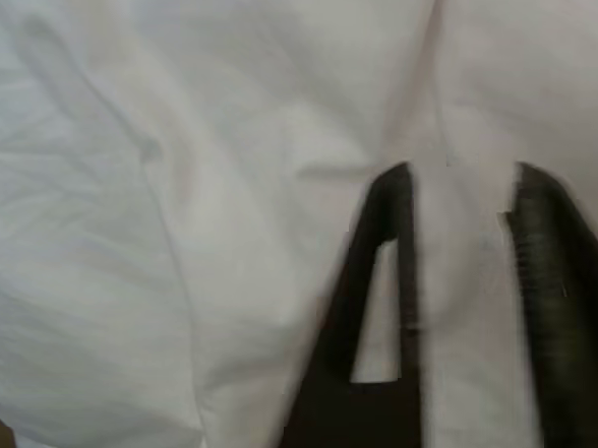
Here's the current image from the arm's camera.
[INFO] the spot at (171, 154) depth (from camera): 193mm.
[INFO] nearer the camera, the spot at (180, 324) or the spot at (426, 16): The spot at (426, 16).
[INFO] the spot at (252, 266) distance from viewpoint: 203mm.
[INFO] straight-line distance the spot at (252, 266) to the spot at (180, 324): 41mm.
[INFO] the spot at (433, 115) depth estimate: 167mm.
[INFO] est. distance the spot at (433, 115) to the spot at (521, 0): 36mm.
